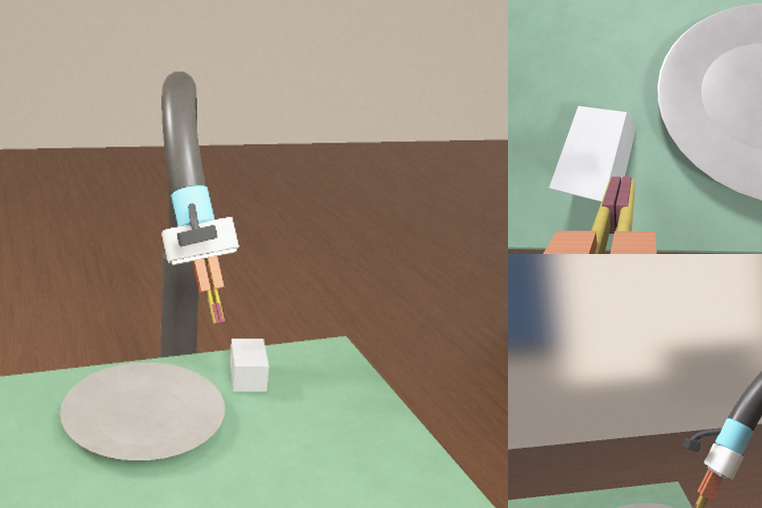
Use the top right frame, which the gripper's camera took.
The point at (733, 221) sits 20.2 centimetres from the camera.
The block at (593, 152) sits 20.1 centimetres from the camera.
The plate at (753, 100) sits 23.7 centimetres from the camera.
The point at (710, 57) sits 26.8 centimetres from the camera.
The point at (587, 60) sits 31.7 centimetres from the camera.
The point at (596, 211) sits 23.1 centimetres from the camera.
